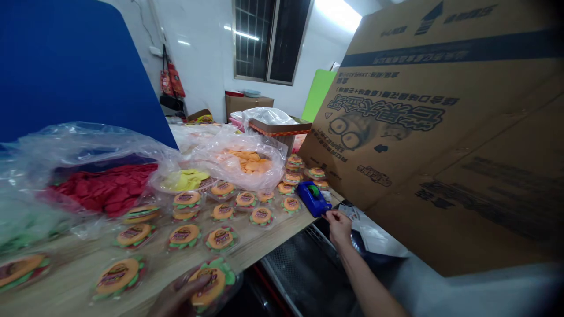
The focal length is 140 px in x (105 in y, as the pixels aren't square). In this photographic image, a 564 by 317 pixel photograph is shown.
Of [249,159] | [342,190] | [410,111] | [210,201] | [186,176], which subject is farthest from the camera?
[249,159]

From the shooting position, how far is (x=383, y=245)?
24.99 inches

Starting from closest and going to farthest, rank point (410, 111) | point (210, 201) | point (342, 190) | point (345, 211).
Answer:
point (410, 111), point (210, 201), point (342, 190), point (345, 211)

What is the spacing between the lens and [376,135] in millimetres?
439

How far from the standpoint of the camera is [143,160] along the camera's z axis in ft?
1.844

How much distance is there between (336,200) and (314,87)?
0.930m

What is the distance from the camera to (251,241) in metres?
0.368

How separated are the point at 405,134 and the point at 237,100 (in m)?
1.806

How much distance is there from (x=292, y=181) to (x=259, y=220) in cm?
20.8

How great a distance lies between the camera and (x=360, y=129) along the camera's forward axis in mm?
481

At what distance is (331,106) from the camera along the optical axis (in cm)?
56.9

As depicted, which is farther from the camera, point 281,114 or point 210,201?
point 281,114

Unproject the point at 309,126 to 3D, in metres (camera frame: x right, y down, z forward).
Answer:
(0.151, -0.188, 0.623)

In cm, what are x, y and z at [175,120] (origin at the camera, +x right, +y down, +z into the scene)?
(-91.7, -45.8, 125.9)

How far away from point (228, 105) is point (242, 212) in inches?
70.10

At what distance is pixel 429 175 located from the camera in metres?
0.354

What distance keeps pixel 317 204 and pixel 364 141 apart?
12.99 inches

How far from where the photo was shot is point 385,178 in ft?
1.438

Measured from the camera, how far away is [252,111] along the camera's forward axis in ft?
2.280

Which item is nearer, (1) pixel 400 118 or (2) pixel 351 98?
(1) pixel 400 118

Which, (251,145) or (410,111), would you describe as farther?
(251,145)

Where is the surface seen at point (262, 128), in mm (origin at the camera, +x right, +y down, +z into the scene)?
(-55, -160, 567)

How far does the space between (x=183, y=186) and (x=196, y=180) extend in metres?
0.053
